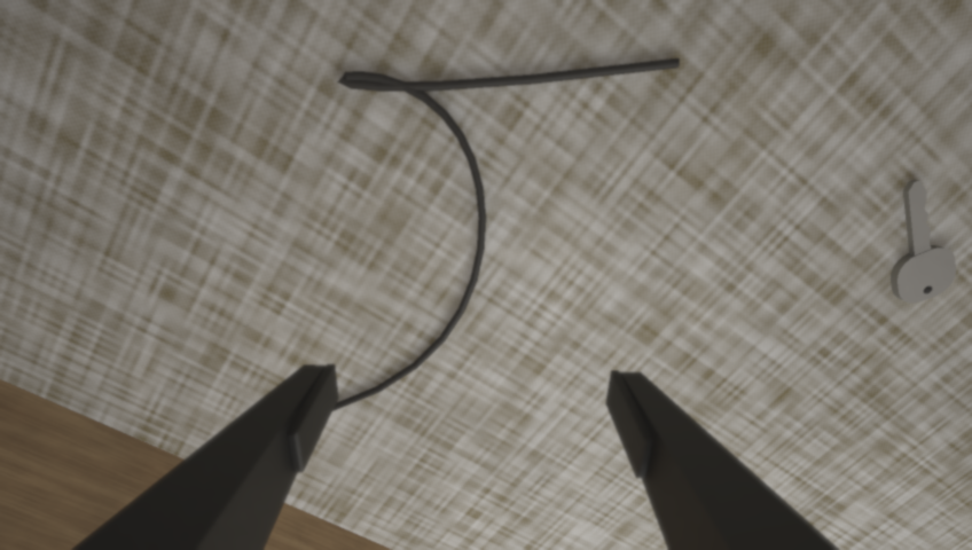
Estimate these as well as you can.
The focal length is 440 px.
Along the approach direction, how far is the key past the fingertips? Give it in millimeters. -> About 71 millimeters
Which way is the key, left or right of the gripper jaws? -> Right
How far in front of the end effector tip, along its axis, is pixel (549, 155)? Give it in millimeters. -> About 72 millimeters
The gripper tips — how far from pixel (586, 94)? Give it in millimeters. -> About 112 millimeters
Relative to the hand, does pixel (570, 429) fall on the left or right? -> Right
